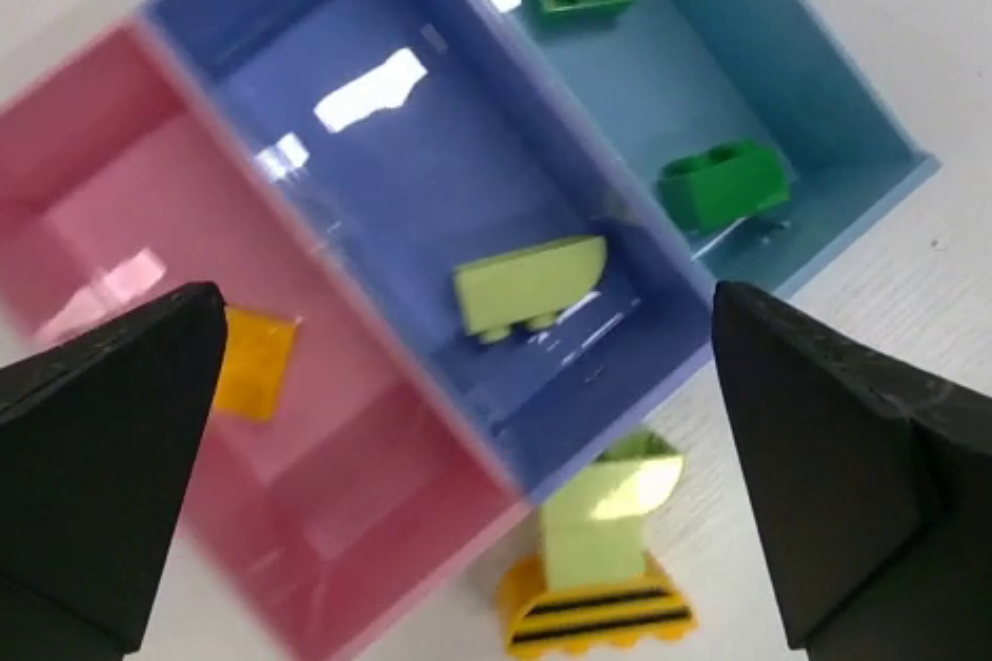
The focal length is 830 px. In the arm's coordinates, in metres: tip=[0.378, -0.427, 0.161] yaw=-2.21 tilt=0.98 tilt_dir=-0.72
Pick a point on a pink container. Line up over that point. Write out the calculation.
Pink container: pixel (100, 195)
Where the gripper would land: (434, 294)
Error right in the image: about -0.111 m
Error up in the image: about 0.034 m
Image right, in the arm's axes = (cos(yaw), sin(yaw)) = (cos(-2.21), sin(-2.21)) = (-0.597, -0.803)
Image up, in the arm's axes = (-sin(yaw), cos(yaw)) = (0.803, -0.597)
Move = error right * image right + error up * image up = -0.111 * (-0.597, -0.803) + 0.034 * (0.803, -0.597) = (0.094, 0.069) m
Goal = tip + move = (0.378, -0.427) + (0.094, 0.069) = (0.472, -0.358) m
Distance to move = sqrt(0.094^2 + 0.069^2) = 0.117 m
Lined up already (within 0.02 m)? 0.117 >= 0.02, so no
